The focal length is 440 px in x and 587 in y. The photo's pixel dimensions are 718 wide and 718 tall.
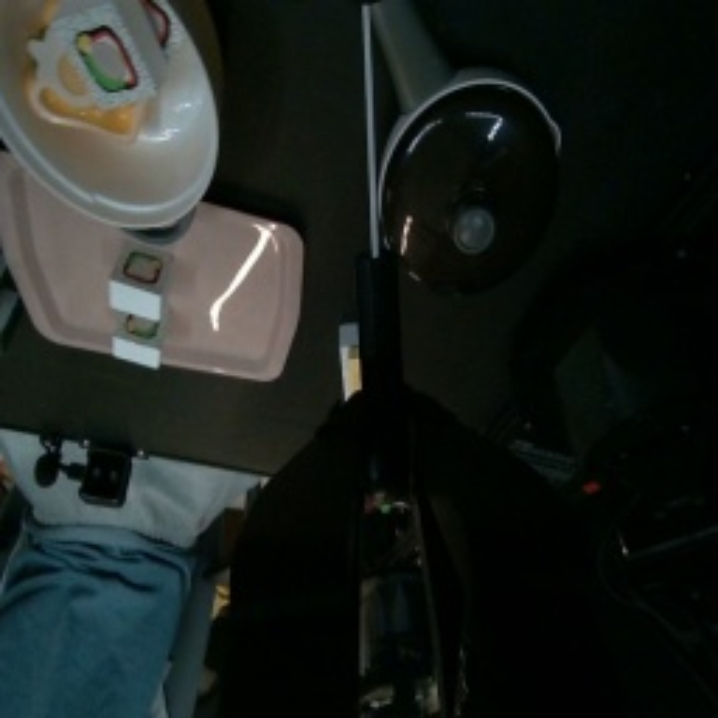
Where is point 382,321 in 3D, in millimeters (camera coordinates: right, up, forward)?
(7, 8, 119)

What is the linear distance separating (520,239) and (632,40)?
0.345 ft

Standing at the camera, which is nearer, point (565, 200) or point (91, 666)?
point (565, 200)

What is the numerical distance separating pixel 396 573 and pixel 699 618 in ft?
1.666

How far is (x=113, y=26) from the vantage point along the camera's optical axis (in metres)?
0.208

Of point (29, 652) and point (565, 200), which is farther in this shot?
point (29, 652)

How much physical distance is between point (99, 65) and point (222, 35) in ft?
0.228

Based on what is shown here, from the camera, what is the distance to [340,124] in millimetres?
290

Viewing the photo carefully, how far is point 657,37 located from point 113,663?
3.239 ft

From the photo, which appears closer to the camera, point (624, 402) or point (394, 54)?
point (394, 54)

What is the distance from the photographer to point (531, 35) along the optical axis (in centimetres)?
25.9

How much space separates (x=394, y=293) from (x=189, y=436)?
44.4cm

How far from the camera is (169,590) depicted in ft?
2.817

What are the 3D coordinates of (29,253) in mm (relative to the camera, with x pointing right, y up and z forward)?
(-252, 61, 334)

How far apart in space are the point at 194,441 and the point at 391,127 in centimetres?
36.1

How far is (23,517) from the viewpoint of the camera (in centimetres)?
86.0

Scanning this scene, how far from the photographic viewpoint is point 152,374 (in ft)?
1.426

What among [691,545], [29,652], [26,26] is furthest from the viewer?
[29,652]

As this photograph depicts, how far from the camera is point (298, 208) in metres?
0.328

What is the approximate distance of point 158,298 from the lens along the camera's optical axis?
0.321 metres

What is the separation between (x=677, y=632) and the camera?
315mm

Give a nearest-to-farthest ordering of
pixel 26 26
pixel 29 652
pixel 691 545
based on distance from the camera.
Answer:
pixel 26 26
pixel 691 545
pixel 29 652

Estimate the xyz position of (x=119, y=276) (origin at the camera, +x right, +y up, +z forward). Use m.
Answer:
(-0.173, 0.045, 0.315)
